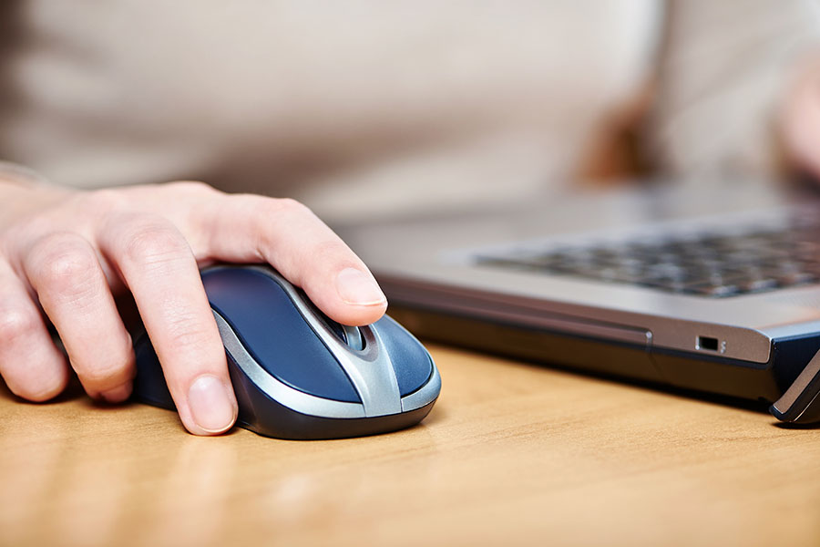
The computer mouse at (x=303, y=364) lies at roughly 0.37 meters from the camera.
